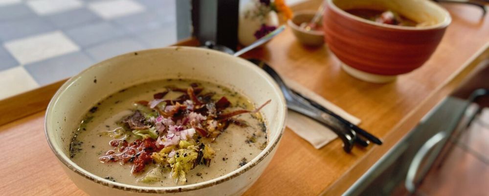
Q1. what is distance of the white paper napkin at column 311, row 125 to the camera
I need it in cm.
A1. Depth: 65.0 cm.

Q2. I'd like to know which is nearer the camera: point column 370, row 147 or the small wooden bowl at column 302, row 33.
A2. That would be point column 370, row 147.

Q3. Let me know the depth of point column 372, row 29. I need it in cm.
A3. Depth: 67.5 cm.

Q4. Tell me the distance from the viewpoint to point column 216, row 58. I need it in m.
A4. The depth is 0.607 m.

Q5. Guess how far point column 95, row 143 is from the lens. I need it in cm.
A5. Maybe 52.3 cm.

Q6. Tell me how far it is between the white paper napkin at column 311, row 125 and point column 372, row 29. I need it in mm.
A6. approx 152 mm

